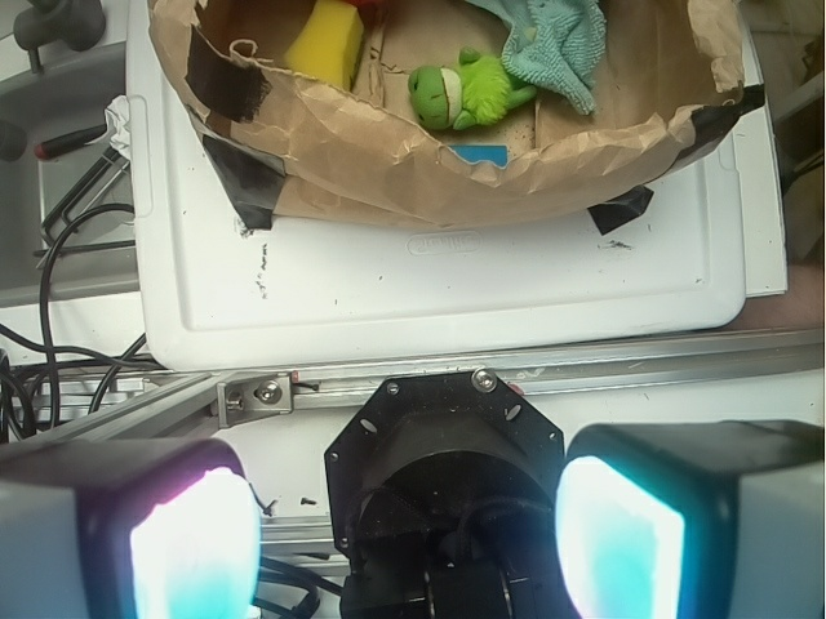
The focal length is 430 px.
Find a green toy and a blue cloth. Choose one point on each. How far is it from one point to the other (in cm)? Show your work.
Green toy: pixel (474, 93), depth ≈ 25.7 cm
Blue cloth: pixel (555, 45), depth ≈ 24.2 cm
Offset across the image ≈ 5.2 cm
Depth offset = 25.7 − 24.2 = 1.5 cm
Distance = √(offset across the image² + depth offset²) = √(5.2² + 1.5²) = 5.4 cm
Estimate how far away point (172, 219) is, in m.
0.318
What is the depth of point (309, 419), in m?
0.333
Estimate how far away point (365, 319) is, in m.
0.308
